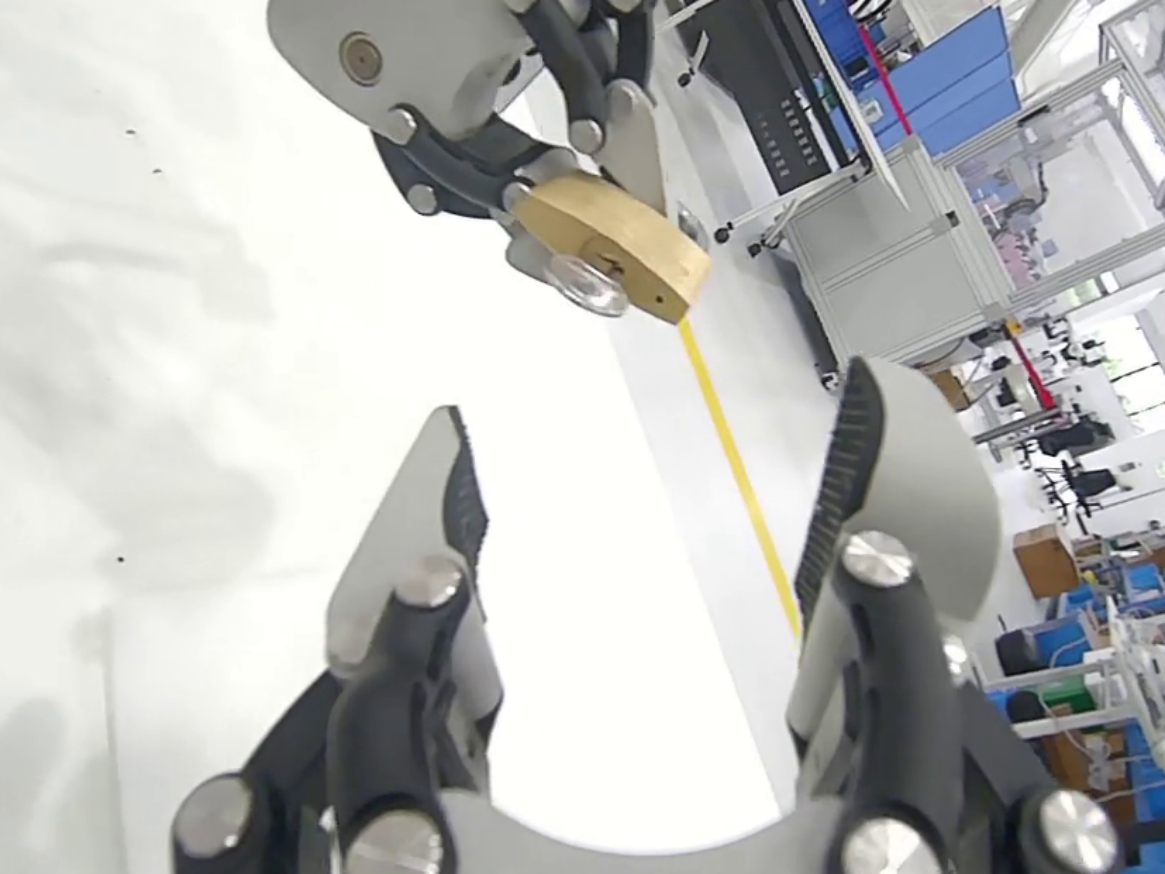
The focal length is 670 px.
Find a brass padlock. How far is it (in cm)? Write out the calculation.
Location: (619, 248)
Edges: (534, 185), (698, 292)
Size in pixels = sqrt((698 - 534)**2 + (292 - 185)**2) = 196 px
Real size ~ 5.0 cm
Distance = focal length * real size / size in pixels = 670 * 5.0 / 196 = 17.1 cm
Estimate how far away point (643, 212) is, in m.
0.174
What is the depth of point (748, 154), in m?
3.945
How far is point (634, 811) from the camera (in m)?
0.399
